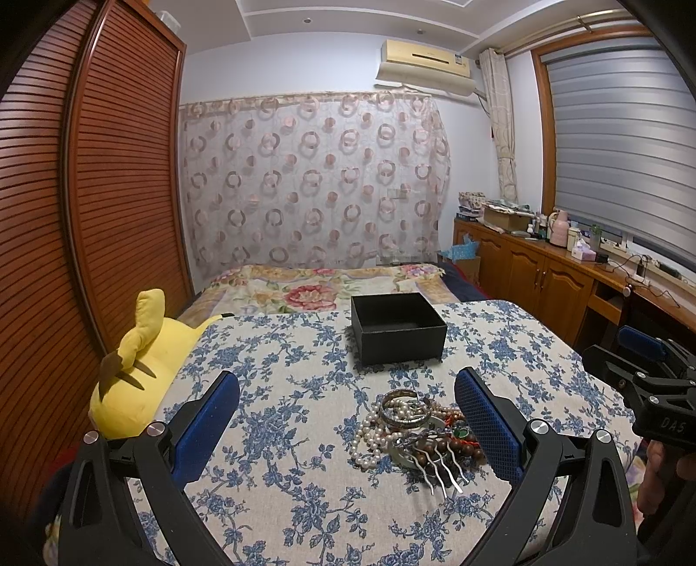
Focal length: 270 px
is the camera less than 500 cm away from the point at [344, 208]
yes
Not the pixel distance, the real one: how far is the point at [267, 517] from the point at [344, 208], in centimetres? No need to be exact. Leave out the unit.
219
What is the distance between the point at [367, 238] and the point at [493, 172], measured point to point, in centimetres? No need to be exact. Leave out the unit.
141
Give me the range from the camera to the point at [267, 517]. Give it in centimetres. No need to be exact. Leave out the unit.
17
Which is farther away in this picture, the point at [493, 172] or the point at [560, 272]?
point at [493, 172]
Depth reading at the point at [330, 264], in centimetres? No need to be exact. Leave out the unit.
233
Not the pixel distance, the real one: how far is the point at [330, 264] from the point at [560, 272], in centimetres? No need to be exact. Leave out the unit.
179
